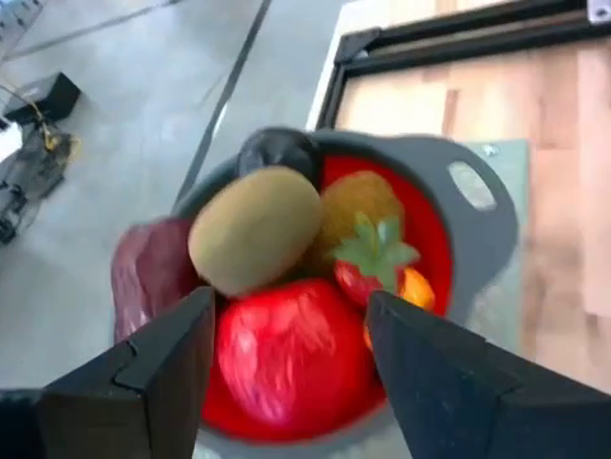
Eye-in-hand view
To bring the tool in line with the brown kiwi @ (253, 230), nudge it left.
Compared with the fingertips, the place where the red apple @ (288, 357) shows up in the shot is lower.
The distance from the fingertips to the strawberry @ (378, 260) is 87 mm.
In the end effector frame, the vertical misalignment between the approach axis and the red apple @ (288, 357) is 58 mm down.
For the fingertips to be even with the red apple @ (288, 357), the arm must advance 55 mm.
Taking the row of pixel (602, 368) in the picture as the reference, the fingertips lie above it.
